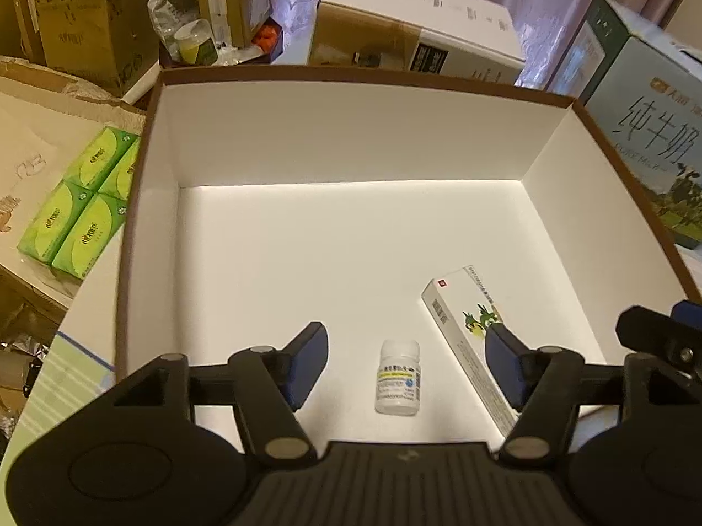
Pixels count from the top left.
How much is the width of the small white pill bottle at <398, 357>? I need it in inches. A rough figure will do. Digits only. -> 1
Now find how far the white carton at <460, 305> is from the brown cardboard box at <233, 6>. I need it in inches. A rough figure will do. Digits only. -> 31
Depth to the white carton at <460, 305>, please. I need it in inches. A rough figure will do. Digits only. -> 11
